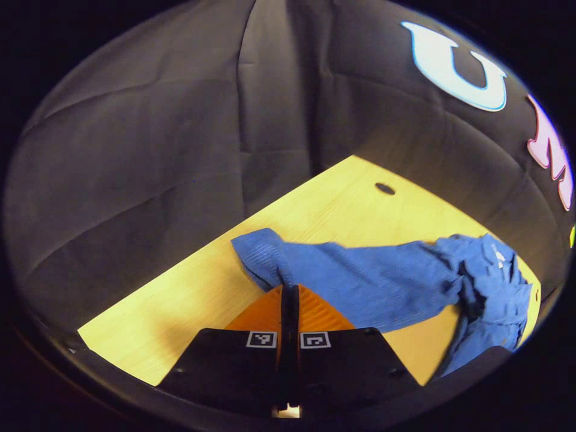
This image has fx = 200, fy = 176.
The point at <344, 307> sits 158mm from the camera.
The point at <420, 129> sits 355mm from the camera.
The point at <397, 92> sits 325mm from the camera.
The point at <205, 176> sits 495mm from the camera.
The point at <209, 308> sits 154mm from the camera.
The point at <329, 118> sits 501mm from the camera.
